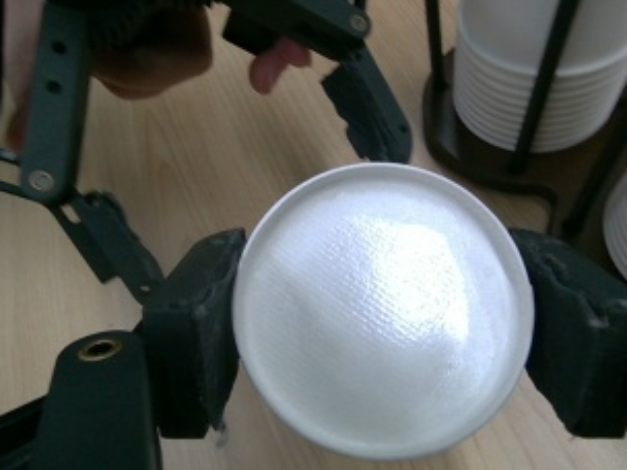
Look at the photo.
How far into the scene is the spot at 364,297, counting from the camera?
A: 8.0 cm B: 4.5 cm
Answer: A
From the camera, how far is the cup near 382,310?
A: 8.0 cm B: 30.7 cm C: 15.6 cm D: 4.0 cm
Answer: A
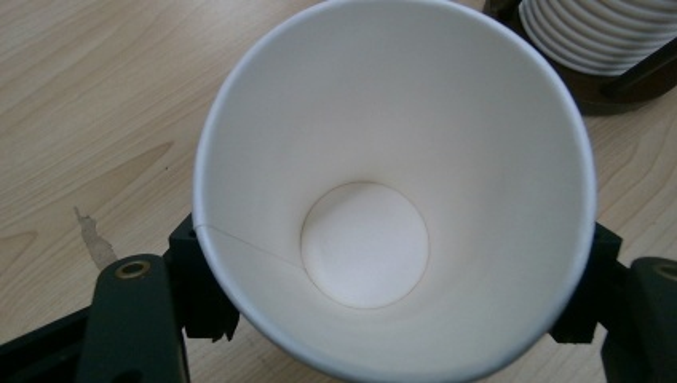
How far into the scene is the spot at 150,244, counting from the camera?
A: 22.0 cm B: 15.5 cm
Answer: B
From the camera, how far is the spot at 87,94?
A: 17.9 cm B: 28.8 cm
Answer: A
